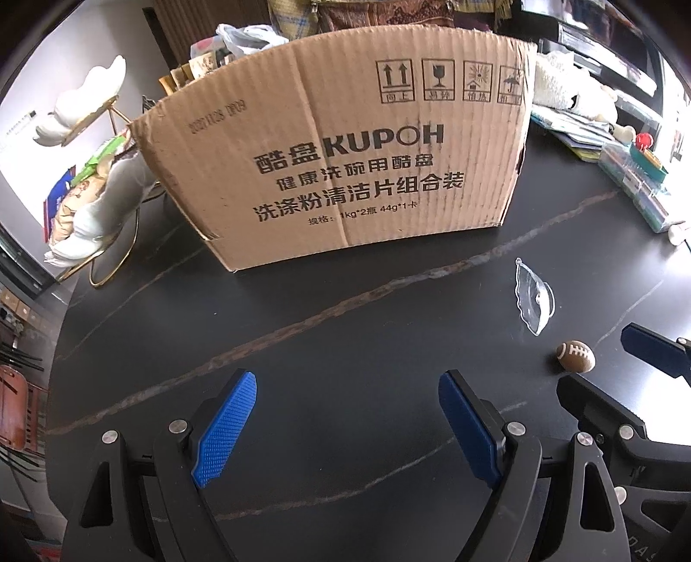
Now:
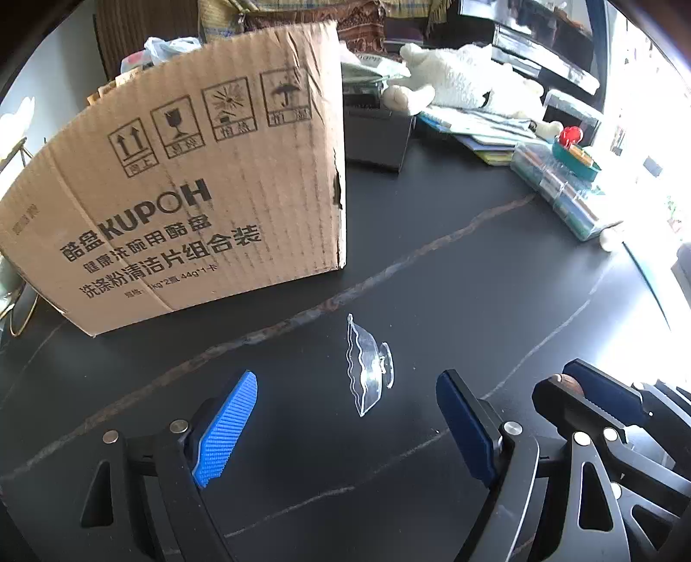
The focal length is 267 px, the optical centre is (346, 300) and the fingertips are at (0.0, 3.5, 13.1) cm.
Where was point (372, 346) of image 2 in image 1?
[540, 282]
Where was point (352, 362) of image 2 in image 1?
[522, 294]
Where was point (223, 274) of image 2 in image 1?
[417, 213]
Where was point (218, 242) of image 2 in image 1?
[430, 181]
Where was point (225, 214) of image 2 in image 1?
[446, 158]
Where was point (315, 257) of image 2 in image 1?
[489, 211]
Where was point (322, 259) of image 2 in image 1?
[492, 214]
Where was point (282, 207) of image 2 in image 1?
[485, 163]
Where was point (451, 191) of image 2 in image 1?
[559, 179]
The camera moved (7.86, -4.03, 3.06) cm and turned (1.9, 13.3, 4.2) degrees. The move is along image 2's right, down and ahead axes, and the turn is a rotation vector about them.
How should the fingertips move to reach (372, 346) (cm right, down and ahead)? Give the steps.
Same point in image 1: (540, 282)
Lens distortion: too large to triangulate
Depth by eye ≈ 15.2 cm
Right of the camera = (x - centre x) * depth / focal length = (372 - 346) * 15.2 / 267 = 1.5 cm
Down from the camera = (y - centre y) * depth / focal length = (346 - 300) * 15.2 / 267 = 2.6 cm
From the fingertips = (right, down, depth) - fingertips = (1.5, 2.6, 15.2) - (0.0, 3.5, 13.1) = (1.5, -0.9, 2.1) cm
Between the fingers? no
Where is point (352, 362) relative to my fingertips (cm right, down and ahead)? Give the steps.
Same point in image 1: (522, 294)
Lens distortion: too large to triangulate
Depth by eye ≈ 15.3 cm
Right of the camera = (x - centre x) * depth / focal length = (352 - 346) * 15.3 / 267 = 0.3 cm
Down from the camera = (y - centre y) * depth / focal length = (362 - 300) * 15.3 / 267 = 3.6 cm
From the fingertips = (right, down, depth) - fingertips = (0.3, 3.6, 15.3) - (0.0, 3.5, 13.1) = (0.3, 0.1, 2.2) cm
Between the fingers? no
